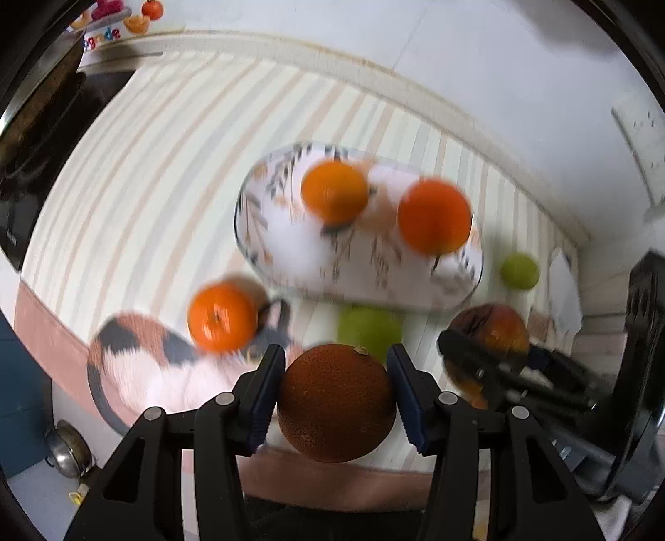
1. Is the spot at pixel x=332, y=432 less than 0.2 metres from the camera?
yes
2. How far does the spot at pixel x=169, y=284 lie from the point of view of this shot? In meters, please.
0.221
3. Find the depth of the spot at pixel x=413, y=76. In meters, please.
0.260
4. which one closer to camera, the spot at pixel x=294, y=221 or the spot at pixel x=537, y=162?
spot at pixel x=294, y=221
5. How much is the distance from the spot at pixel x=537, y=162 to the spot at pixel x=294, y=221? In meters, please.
0.405
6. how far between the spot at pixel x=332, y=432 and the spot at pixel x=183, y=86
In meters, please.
0.445
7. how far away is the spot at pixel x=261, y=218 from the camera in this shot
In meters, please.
0.239
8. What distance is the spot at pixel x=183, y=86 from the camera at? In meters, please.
0.246
